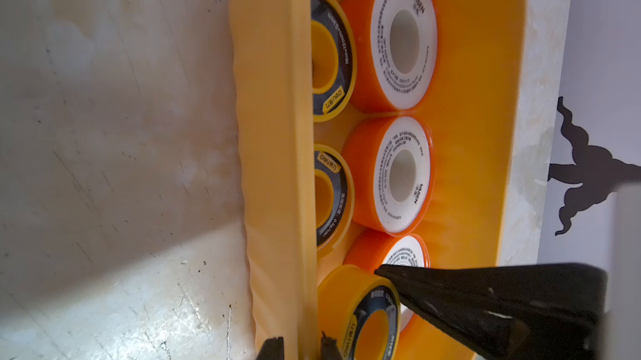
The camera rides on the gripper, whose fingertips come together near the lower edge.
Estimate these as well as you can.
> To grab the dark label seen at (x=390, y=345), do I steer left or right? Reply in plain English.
Aligning the TCP with the dark label seen at (x=390, y=345) requires a shift to the right.
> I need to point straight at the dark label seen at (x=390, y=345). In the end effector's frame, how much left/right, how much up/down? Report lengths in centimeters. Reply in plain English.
The alignment correction needed for the dark label seen at (x=390, y=345) in gripper coordinates is 4.8 centimeters right and 3.5 centimeters down.
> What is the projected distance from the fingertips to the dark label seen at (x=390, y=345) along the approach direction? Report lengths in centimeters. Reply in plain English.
The fingertips would draw even with the dark label seen at (x=390, y=345) after a forward move of 3.0 centimeters.
